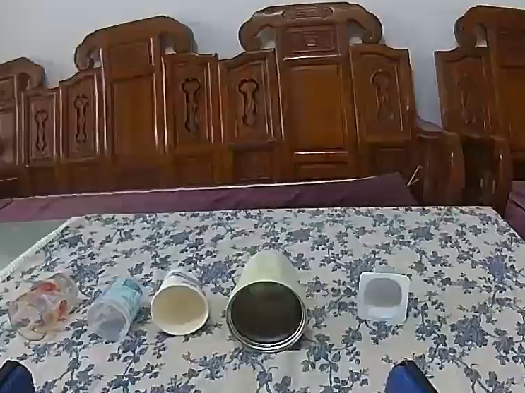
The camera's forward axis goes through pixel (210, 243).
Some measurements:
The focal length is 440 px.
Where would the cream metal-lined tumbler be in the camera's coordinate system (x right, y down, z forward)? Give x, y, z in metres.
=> (0.070, 0.069, 0.500)
